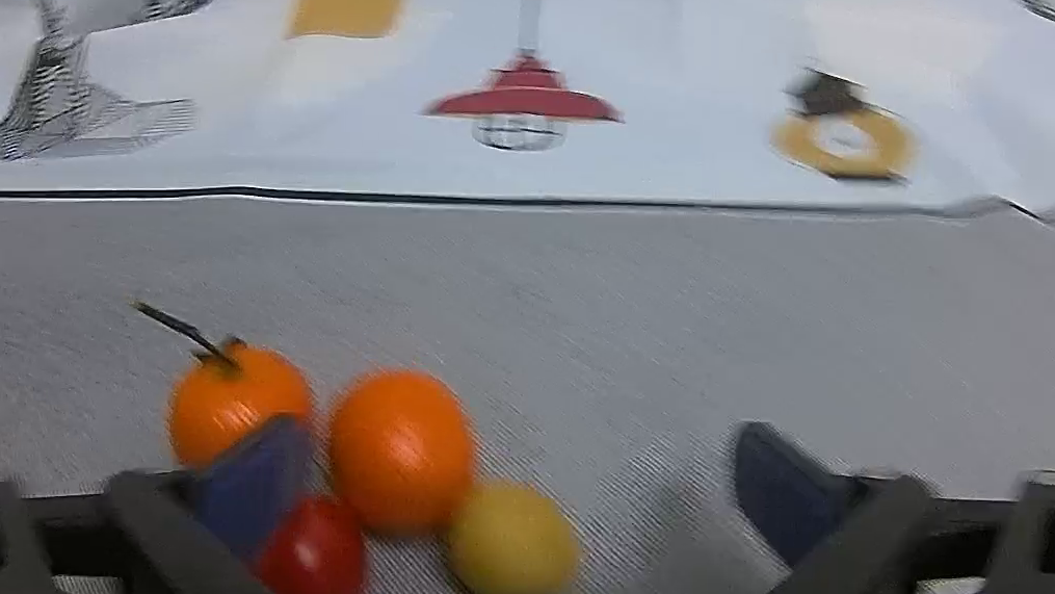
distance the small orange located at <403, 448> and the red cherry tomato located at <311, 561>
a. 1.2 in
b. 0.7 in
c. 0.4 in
a

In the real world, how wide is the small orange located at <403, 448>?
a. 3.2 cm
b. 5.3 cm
a

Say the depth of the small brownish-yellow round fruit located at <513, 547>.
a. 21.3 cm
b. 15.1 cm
b

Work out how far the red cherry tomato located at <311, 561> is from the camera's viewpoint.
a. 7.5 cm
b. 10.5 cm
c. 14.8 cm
c

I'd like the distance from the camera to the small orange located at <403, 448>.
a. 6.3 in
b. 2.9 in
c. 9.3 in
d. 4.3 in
a

